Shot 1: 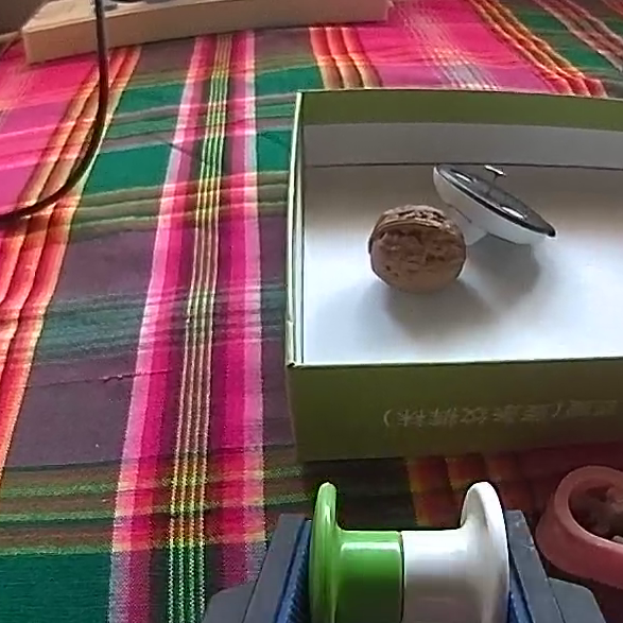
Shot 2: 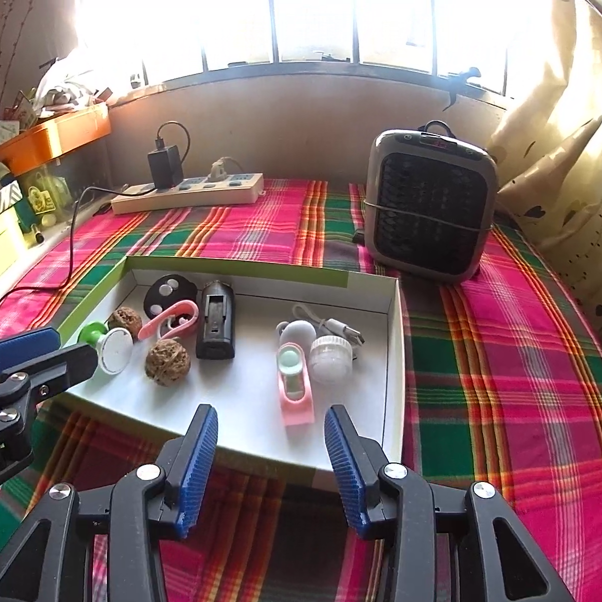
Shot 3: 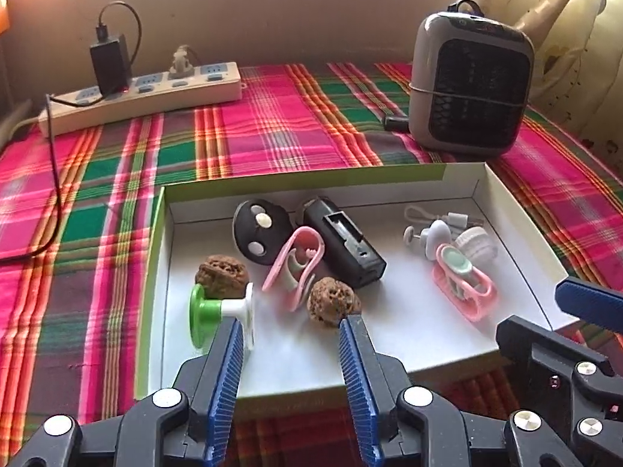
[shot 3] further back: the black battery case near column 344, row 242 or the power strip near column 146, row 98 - the power strip
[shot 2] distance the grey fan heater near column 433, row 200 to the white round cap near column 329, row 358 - 16.3cm
